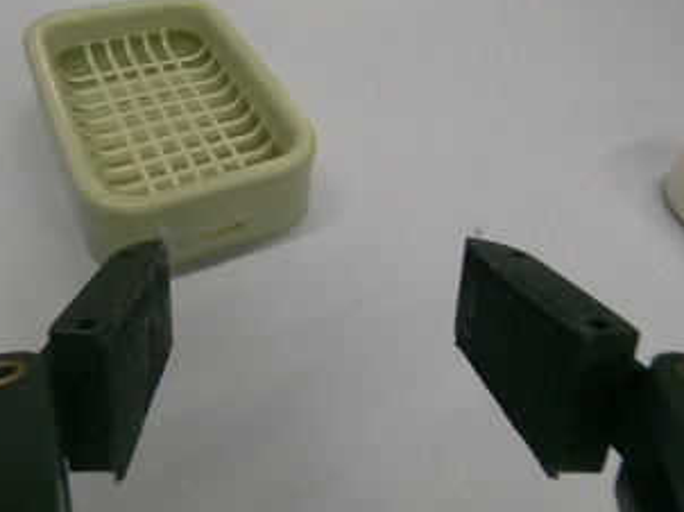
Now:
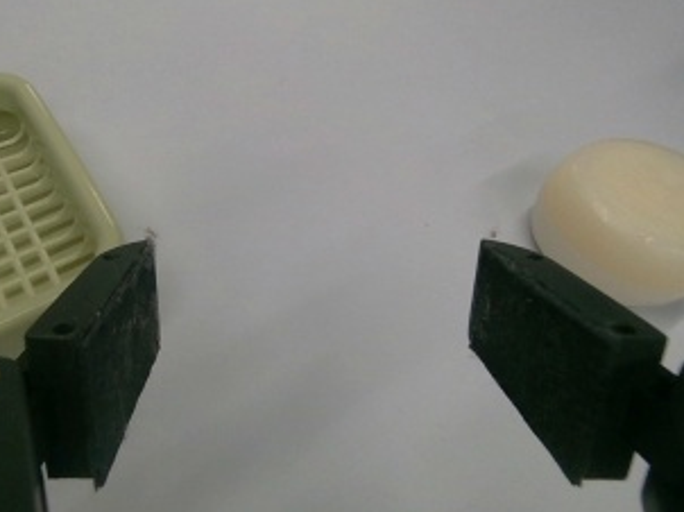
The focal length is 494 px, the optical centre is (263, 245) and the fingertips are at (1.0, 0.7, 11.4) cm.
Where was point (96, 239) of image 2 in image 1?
[289, 139]
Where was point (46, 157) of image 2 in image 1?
[231, 71]
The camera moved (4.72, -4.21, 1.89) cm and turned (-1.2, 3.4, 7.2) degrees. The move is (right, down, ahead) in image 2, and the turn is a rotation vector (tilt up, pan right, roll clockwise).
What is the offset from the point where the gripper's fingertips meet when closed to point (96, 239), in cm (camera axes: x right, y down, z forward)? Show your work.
Match in image 1: (289, 139)
Lens distortion: small
Corrected for the turn = (289, 139) rotated by (1.2, -3.4, -7.2) degrees = (246, 128)
Shift in x = 246 - 96 = 150 px
Pixels from centre = 246 - 263 = -17 px
Depth = (focal length * move right - pixels from centre * move ahead) / shift = (494 * 4.72 - (-17) * 1.89) / 150 = (2331.68 - (-32.13)) / 150 = 2363.81 / 150 = 15.8 cm
Right of the camera = (x - centre x) * depth / focal length = (96 - 263) * 15.8 / 494 = -5.3 cm
Down from the camera = (y - centre y) * depth / focal length = (239 - 245) * 15.8 / 494 = -0.2 cm
From the fingertips = (right, down, depth) - fingertips = (-5.3, -0.2, 15.8) - (1.0, 0.7, 11.4) = (-6.3, -0.9, 4.4) cm
Would the fingertips close on that exact spot? no
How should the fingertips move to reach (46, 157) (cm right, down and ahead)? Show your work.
Match in image 1: (231, 71)
Lens distortion: small
Corrected for the turn = (231, 71) rotated by (1.2, -3.4, -7.2) degrees = (179, 65)
Shift in x = 179 - 46 = 133 px
Pixels from centre = 179 - 263 = -84 px
Depth = (focal length * move right - pixels from centre * move ahead) / shift = (494 * 4.72 - (-84) * 1.89) / 133 = (2331.68 - (-158.76)) / 133 = 2490.44 / 133 = 18.7 cm
Right of the camera = (x - centre x) * depth / focal length = (46 - 263) * 18.7 / 494 = -8.2 cm
Down from the camera = (y - centre y) * depth / focal length = (157 - 245) * 18.7 / 494 = -3.3 cm
From the fingertips = (right, down, depth) - fingertips = (-8.2, -3.3, 18.7) - (1.0, 0.7, 11.4) = (-9.2, -4.0, 7.3) cm
Would the fingertips close on that exact spot? no
